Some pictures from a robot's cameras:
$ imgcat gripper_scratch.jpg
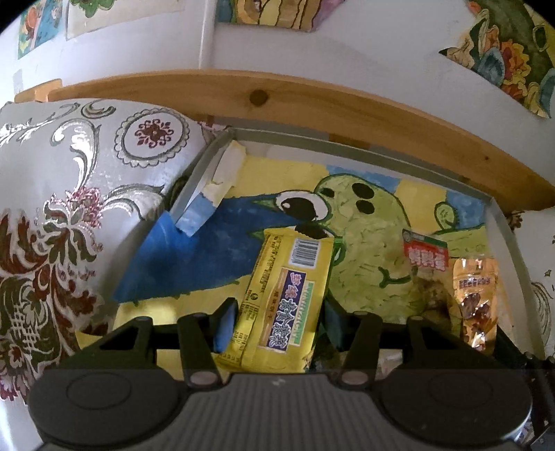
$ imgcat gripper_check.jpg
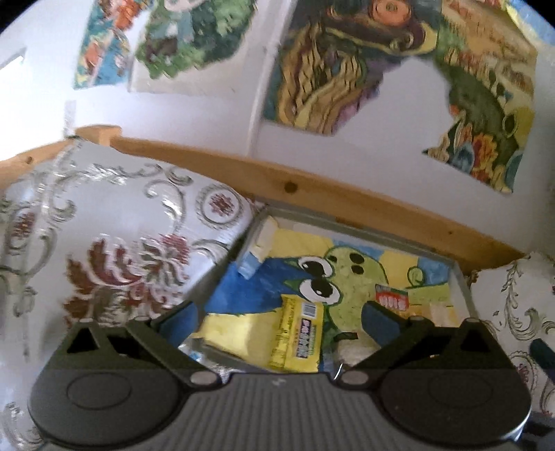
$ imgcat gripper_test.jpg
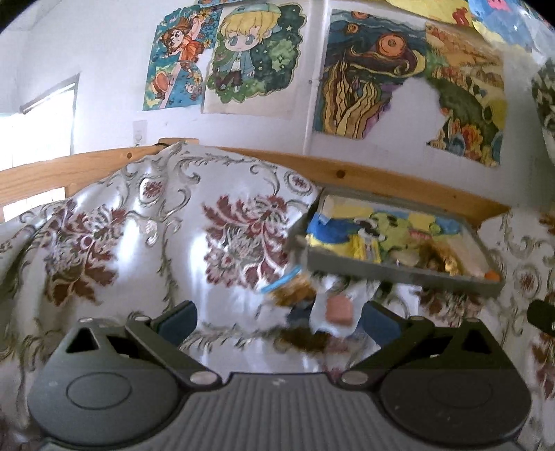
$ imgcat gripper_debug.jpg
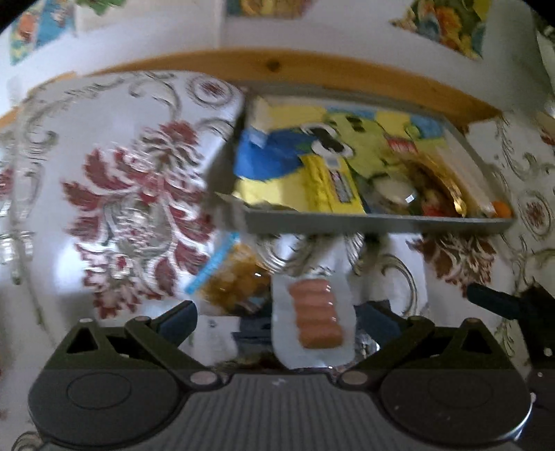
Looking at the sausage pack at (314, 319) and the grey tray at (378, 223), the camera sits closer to the sausage pack.
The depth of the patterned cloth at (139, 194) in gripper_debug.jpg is 20.5cm.
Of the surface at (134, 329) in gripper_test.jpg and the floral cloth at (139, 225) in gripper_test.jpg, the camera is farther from the floral cloth at (139, 225) in gripper_test.jpg.
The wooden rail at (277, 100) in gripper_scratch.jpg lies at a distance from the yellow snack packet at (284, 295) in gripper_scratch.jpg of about 20.8cm.
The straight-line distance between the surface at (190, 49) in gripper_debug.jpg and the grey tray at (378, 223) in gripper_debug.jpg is 42.0cm.
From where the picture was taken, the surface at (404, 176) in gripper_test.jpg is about 52.3cm away.
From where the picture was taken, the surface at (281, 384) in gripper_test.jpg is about 5.8cm away.
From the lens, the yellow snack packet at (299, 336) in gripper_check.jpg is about 26.3cm away.
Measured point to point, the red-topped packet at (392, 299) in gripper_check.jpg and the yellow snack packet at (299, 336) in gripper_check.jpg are 14.3cm apart.
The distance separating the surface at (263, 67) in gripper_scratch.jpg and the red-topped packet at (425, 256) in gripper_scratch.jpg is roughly 29.1cm.
